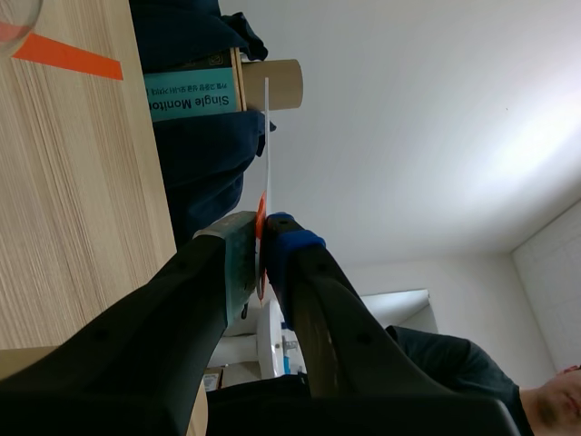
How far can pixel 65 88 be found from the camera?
0.277 m

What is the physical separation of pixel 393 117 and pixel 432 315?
5.373 feet

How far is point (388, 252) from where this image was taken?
89.95 inches

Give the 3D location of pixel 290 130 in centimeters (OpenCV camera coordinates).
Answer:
(-1.8, -30.3, 125.7)

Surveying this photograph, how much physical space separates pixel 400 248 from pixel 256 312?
105.1cm

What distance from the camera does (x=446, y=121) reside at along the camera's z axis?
48.80 inches

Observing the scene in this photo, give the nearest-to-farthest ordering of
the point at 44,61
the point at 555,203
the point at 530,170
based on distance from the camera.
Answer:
1. the point at 44,61
2. the point at 530,170
3. the point at 555,203

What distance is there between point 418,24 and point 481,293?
6.502ft

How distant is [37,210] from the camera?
233mm

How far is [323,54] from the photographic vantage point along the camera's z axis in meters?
0.990

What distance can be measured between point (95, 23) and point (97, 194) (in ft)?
0.548

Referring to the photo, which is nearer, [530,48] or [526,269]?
[530,48]

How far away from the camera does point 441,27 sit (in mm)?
932

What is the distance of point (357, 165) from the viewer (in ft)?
4.788

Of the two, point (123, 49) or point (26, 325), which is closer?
point (26, 325)

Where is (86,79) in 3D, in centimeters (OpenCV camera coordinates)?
(-18.4, -12.0, 30.8)

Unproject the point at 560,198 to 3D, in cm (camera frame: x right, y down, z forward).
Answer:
(132.2, -8.8, 175.1)

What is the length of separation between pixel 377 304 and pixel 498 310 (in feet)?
2.570

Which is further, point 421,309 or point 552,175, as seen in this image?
point 421,309

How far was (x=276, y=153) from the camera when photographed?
1.369 metres

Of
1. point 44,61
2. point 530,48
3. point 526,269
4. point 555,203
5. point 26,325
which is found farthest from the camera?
point 526,269

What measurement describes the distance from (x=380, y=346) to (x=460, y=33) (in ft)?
3.643

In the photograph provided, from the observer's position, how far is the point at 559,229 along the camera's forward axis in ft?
6.306
